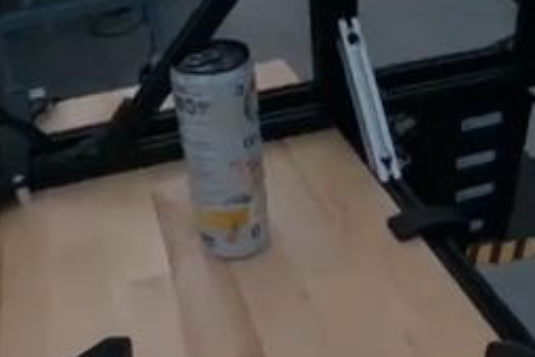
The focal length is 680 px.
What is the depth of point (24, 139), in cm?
65.7
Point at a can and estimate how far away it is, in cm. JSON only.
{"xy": [215, 95], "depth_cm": 44.5}
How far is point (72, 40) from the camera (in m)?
3.045
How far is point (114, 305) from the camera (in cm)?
50.7
